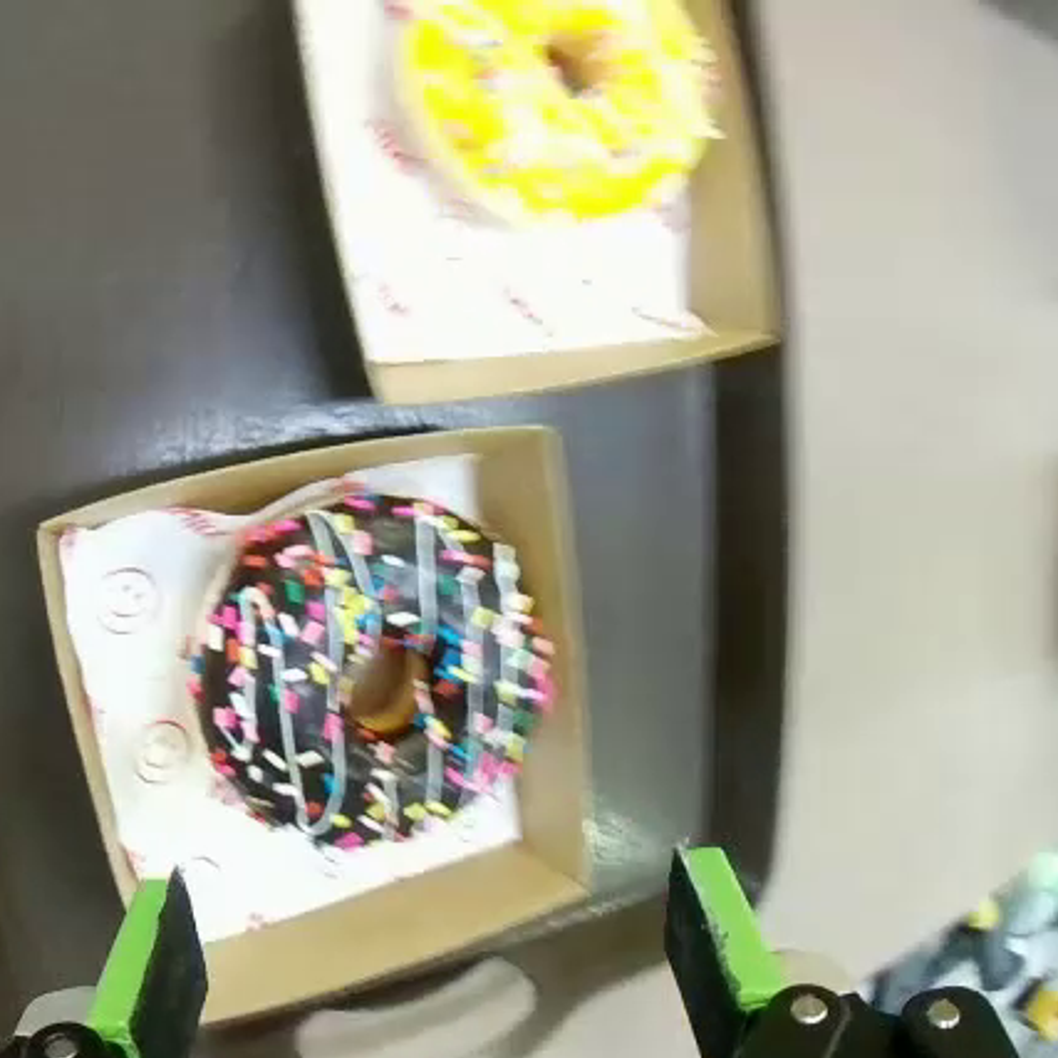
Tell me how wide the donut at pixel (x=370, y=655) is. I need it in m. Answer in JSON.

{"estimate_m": 0.090}

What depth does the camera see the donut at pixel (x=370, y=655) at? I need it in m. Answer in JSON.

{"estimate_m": 0.231}

